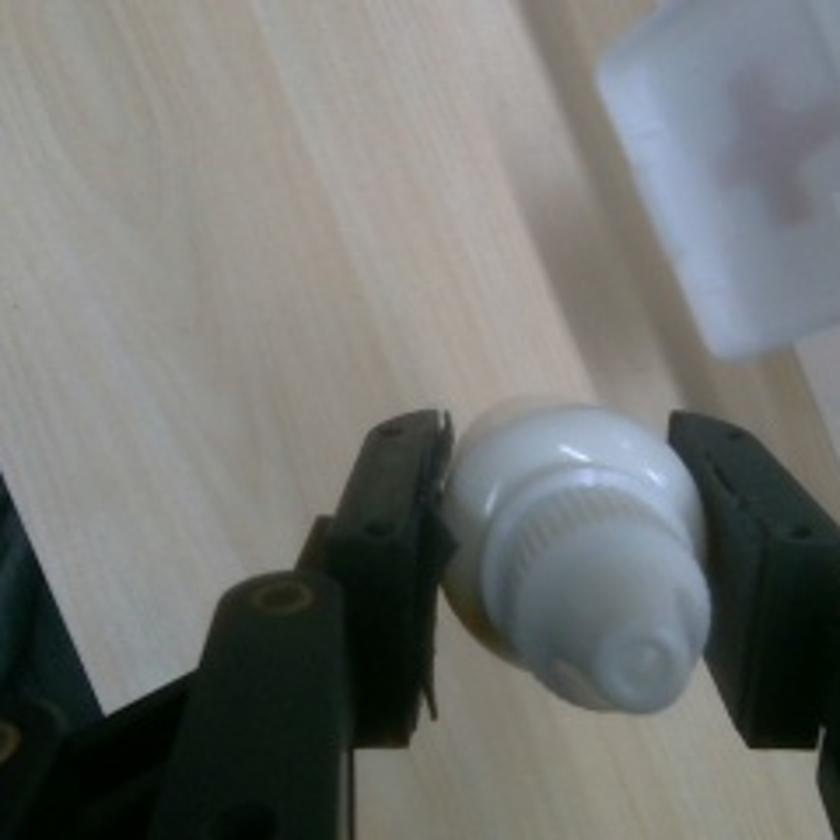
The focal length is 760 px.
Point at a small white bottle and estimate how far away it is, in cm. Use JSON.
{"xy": [572, 512], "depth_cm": 7.8}
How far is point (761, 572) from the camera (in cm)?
7.5
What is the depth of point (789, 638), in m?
0.076
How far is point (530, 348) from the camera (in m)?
0.211
